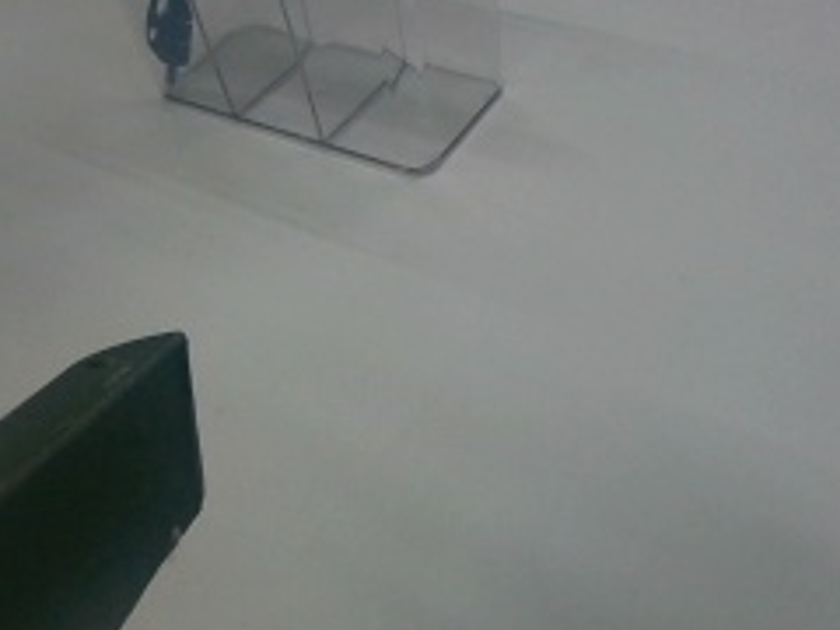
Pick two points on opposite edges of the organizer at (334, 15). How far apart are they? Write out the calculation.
Actual span: about 12.6 cm
Edge pixels: (145, 35), (498, 35)
Span in pixels = 498 - 145 = 353 px
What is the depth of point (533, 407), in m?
0.194
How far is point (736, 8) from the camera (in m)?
0.308
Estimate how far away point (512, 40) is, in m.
0.304
